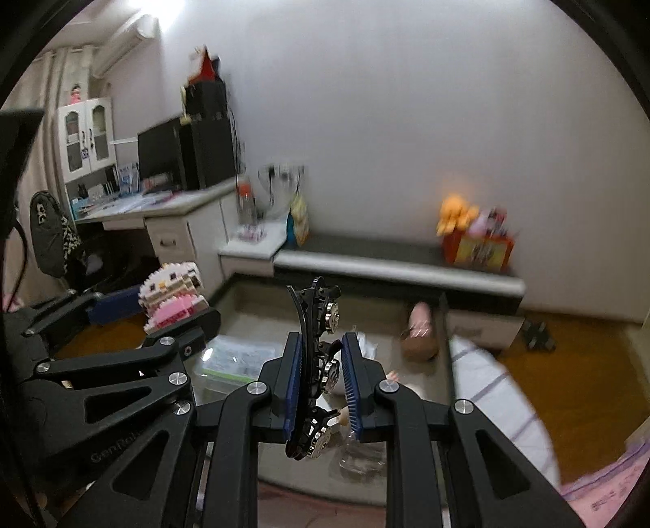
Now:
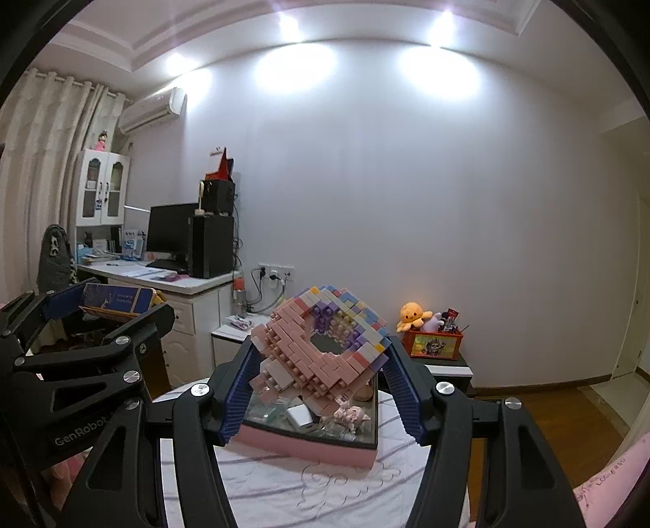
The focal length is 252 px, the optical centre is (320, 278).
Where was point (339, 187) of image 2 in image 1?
[351, 67]
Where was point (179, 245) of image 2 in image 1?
[173, 162]
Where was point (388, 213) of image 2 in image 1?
[417, 94]
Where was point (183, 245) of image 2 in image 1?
[175, 162]
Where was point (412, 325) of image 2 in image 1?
[456, 228]
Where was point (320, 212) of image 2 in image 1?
[332, 96]
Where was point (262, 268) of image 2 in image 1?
[271, 169]
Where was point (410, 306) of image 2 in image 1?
[453, 203]
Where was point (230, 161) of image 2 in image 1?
[216, 61]
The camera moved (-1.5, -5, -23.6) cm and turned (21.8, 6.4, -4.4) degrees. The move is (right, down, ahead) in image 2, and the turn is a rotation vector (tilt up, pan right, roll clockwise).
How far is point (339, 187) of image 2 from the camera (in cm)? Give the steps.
Same point in image 1: (351, 67)
Lens distortion: too large to triangulate
Depth ≈ 138.9 cm
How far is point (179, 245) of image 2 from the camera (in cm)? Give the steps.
Same point in image 1: (173, 162)
Lens distortion: too large to triangulate
Depth ≈ 149.1 cm
